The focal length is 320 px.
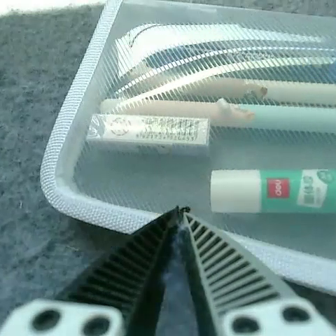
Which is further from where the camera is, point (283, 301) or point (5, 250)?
point (5, 250)

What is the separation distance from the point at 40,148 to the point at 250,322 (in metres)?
0.152

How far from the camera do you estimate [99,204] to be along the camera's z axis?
151 millimetres

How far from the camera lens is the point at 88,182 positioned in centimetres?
17.2

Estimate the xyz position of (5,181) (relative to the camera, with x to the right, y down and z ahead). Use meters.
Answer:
(-0.090, 0.008, 0.183)

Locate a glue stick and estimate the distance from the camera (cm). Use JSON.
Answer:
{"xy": [311, 190], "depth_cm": 13.5}

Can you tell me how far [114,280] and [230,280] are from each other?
0.034 meters

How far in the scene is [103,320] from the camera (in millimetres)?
74

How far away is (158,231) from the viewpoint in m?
0.119

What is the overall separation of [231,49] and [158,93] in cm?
4.9

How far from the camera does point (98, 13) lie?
0.209 meters

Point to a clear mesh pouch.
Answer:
(70, 126)

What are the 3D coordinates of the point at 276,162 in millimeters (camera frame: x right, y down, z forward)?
(54, -3, 154)

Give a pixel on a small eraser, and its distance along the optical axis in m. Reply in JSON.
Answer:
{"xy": [149, 131], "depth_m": 0.159}

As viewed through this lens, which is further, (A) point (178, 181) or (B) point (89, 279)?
(A) point (178, 181)

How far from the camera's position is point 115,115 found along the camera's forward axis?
0.166 metres

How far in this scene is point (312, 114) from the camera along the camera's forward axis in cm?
15.7

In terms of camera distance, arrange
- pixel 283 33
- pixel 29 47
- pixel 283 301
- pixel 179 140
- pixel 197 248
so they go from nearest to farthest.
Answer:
pixel 283 301 < pixel 197 248 < pixel 179 140 < pixel 283 33 < pixel 29 47

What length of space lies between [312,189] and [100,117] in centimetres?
10.9

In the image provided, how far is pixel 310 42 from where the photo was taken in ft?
0.559
